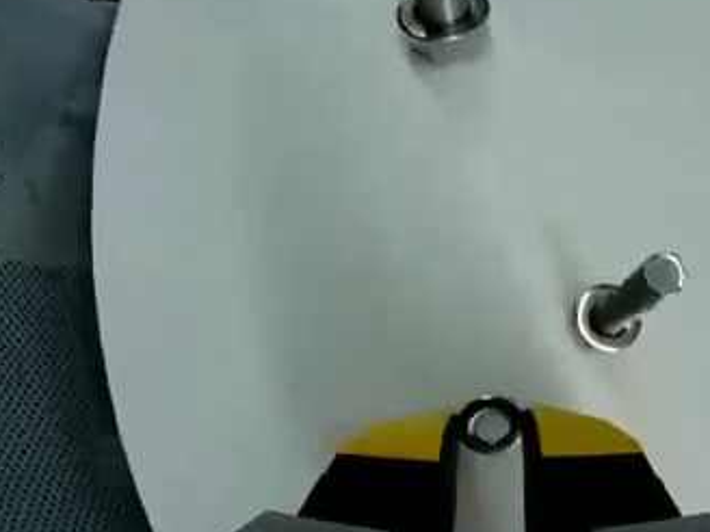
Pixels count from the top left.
Q: Quick check: how far is the spot at pixel column 431, row 234 from the small stud at column 635, row 299? Roughly is fine. Don't use digits.
A: eight centimetres
Q: Camera-to-little washer at column 490, row 427 range? Roughly is fine. Don't use digits.
A: twelve centimetres
Q: what is distance between the spot at pixel column 163, row 357 and the little washer at column 490, row 427
Roughly is fine. Don't use digits.
A: twelve centimetres
Q: What distance is there between the spot at pixel column 444, row 130 and the spot at pixel column 468, row 243? Roughly is fine. Don't use digits.
A: four centimetres
Q: What's the depth to the small stud at column 635, row 299? Roughly is fine. Don't use digits.
A: eight centimetres
